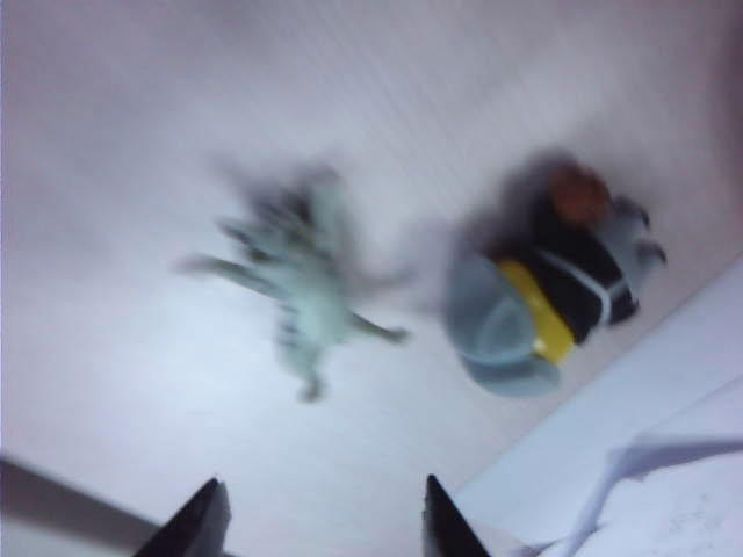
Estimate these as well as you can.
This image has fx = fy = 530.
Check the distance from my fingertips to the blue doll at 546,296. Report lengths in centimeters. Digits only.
7.1

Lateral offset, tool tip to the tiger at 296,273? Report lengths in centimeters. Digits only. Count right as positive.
-1.2

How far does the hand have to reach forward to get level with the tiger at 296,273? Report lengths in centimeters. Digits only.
4.8

